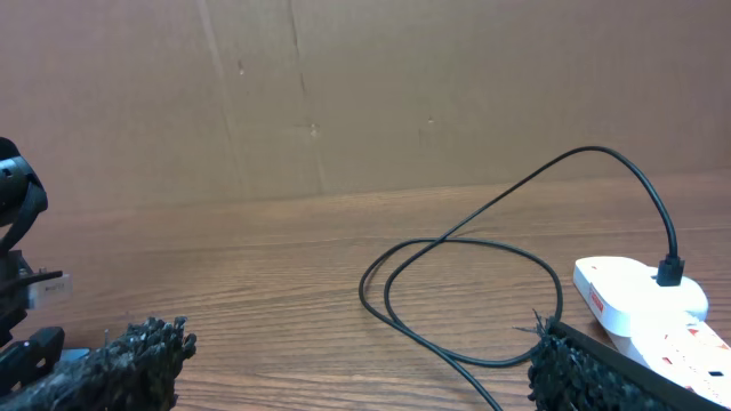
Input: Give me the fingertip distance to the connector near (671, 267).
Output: About 30.5 cm straight-line.
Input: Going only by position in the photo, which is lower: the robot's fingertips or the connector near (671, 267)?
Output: The robot's fingertips are lower in the photo.
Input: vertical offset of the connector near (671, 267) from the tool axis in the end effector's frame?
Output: The gripper should go 9.2 cm down.
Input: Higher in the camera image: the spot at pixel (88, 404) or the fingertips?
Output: In the camera image, the fingertips appear higher than the spot at pixel (88, 404).
